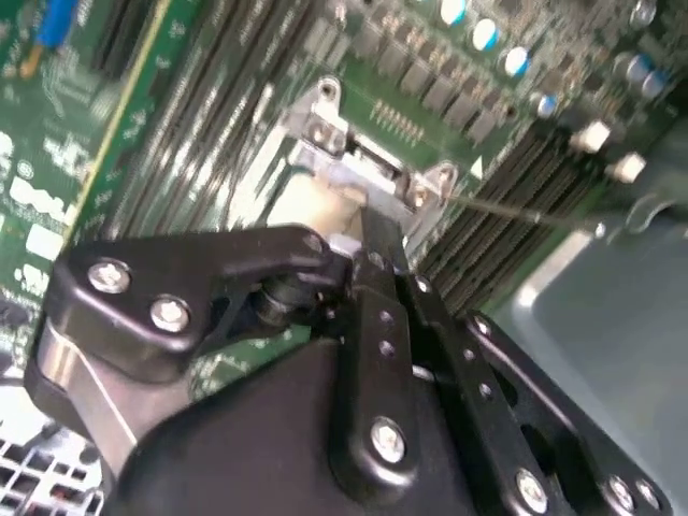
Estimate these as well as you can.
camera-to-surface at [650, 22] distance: 15.0 cm
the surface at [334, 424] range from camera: 6.8 cm
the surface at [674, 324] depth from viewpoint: 13.4 cm
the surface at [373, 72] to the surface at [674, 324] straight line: 13.0 cm
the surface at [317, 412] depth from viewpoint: 7.2 cm
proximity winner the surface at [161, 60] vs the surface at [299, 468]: the surface at [299, 468]
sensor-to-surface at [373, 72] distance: 15.3 cm
